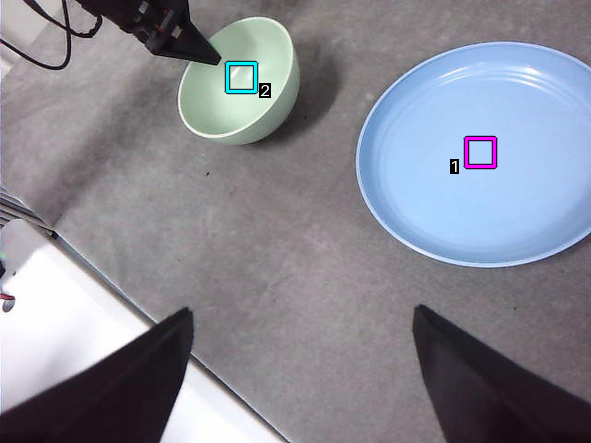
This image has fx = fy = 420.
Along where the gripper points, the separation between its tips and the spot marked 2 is 0.388 m.
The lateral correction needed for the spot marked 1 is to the right.
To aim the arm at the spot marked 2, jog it 0.069 m left and 0.052 m up.
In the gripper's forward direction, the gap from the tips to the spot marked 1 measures 0.245 m.
